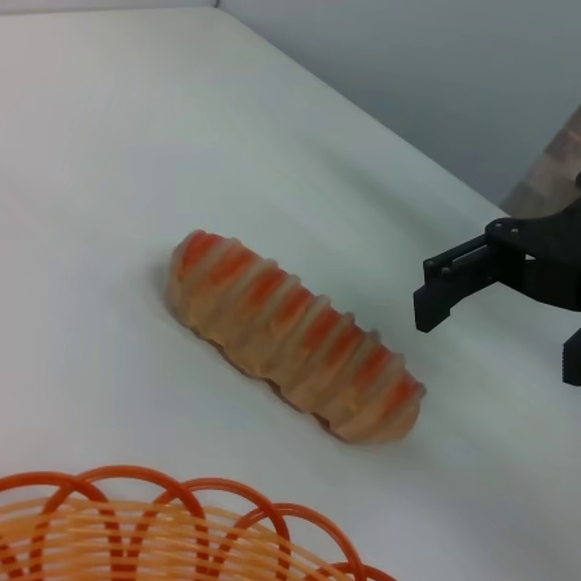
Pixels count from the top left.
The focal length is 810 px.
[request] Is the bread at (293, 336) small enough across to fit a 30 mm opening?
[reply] no
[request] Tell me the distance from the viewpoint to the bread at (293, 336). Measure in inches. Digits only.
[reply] 14.5
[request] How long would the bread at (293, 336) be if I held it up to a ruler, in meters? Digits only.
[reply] 0.136
